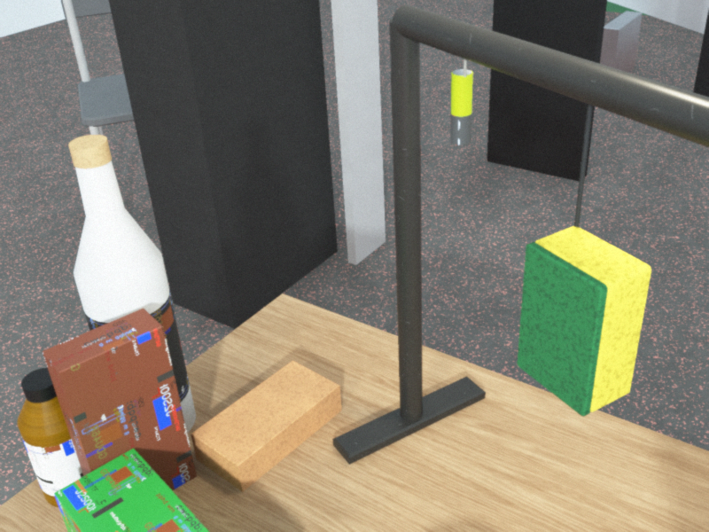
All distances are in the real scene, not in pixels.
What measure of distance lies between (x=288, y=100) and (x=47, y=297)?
967 mm

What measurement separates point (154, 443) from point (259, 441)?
0.093 metres

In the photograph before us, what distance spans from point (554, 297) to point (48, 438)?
43.8cm

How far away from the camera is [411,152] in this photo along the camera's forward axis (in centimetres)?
59.4

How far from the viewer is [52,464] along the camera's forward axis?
0.656 meters

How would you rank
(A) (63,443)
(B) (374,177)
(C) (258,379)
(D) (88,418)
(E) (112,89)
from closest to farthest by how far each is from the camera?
(D) (88,418) < (A) (63,443) < (C) (258,379) < (B) (374,177) < (E) (112,89)

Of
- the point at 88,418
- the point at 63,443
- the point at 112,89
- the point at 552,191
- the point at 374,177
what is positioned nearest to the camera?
the point at 88,418

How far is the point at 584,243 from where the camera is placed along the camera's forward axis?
447mm

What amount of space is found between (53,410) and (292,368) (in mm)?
235

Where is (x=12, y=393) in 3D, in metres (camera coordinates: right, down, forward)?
(-0.872, 0.325, 1.967)

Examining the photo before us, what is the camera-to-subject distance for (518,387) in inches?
31.14

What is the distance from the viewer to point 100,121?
234.2 cm

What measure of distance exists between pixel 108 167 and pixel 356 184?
167.9cm

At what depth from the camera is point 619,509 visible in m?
0.653

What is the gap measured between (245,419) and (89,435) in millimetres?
153

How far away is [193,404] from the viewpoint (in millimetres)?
774

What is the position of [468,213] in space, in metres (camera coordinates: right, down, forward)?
(0.393, -0.182, 2.663)

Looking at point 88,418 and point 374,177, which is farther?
point 374,177

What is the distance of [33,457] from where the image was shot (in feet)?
2.161

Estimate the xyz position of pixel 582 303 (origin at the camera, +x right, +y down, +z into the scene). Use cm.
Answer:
(12.5, 2.1, 42.4)

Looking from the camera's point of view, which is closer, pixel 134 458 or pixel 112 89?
pixel 134 458

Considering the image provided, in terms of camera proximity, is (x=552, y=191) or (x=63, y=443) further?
(x=552, y=191)

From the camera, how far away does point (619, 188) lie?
2.763 m
